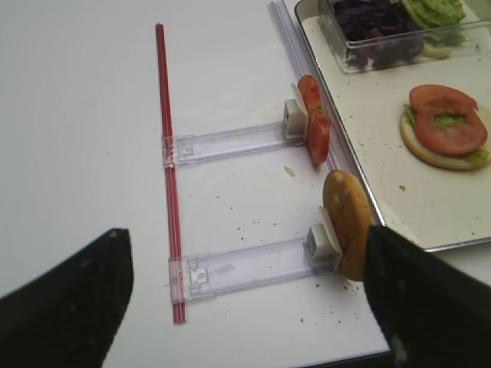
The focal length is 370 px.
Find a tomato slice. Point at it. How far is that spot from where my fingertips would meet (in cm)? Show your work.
Where the fingertips would meet: at (249, 252), depth ≈ 12.1 cm
Tomato slice: at (319, 126), depth ≈ 35.0 cm
Ahead = object depth - fingertip depth = 35.0 - 12.1 = 22.9 cm
Right of the fingertips ≈ 6.7 cm
Down from the fingertips ≈ -6.5 cm
Distance = √(ahead² + right² + down²) = √(22.9² + 6.7² + (-6.5)²) = 24.7 cm
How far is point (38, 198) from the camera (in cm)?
38.2
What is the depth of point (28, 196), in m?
0.384
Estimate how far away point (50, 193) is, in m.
0.385
